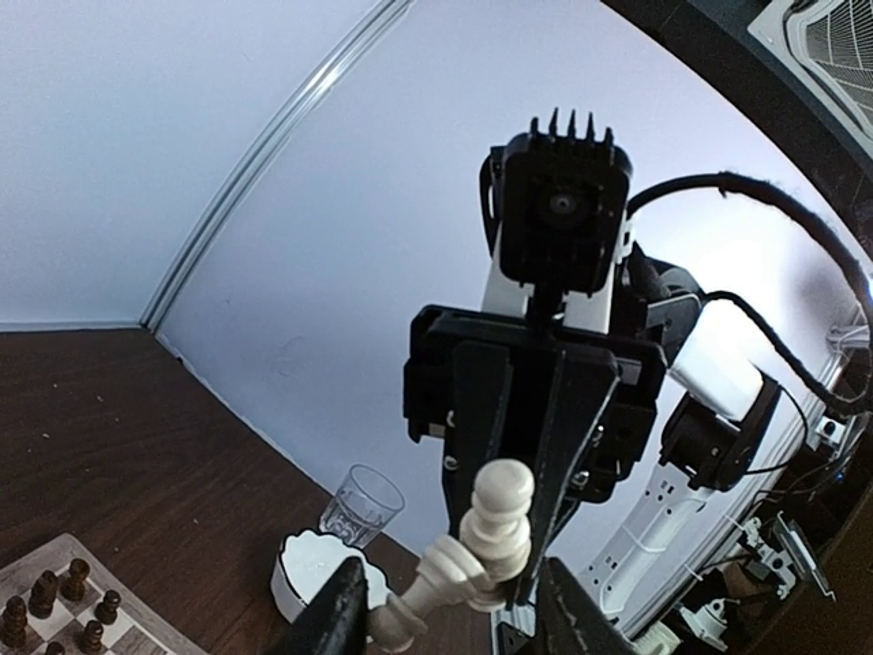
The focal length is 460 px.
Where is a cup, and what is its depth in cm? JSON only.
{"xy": [364, 504], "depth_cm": 52.1}
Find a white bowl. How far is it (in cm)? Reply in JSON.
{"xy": [310, 556], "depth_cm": 42.4}
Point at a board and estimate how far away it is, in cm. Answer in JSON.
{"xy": [141, 633], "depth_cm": 21.6}
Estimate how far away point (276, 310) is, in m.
0.69
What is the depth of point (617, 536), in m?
0.46
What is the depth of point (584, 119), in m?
0.66
